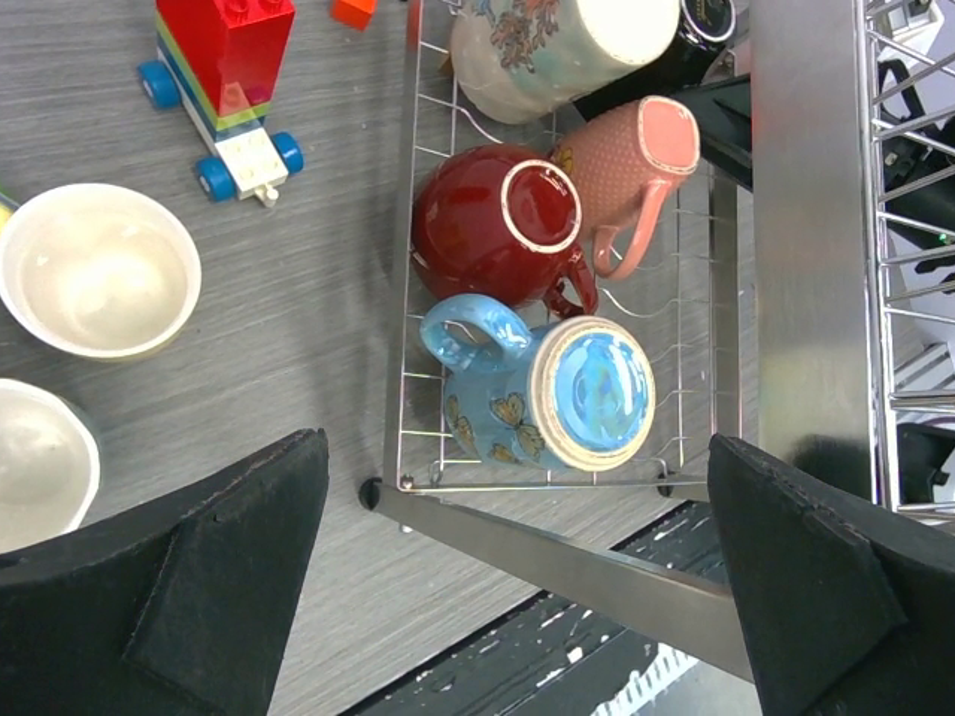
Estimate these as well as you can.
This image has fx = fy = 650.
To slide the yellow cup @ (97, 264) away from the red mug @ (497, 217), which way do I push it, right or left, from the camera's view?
left
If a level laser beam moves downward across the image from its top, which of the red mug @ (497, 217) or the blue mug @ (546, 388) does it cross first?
the red mug
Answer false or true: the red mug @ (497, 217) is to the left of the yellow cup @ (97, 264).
false
